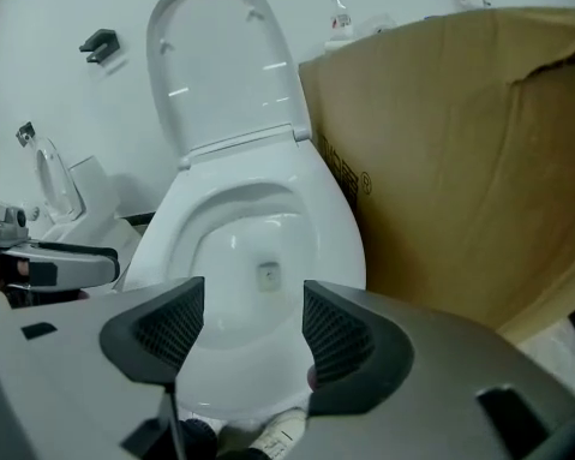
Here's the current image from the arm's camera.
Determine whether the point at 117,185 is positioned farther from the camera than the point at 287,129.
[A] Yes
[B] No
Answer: [A]
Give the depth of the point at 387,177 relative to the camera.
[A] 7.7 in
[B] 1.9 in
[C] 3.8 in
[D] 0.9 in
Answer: [A]
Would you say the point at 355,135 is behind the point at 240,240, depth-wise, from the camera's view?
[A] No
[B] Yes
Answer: [A]
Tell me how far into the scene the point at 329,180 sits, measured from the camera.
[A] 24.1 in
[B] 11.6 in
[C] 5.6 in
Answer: [B]
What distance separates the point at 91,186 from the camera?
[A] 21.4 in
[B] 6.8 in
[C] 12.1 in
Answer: [A]
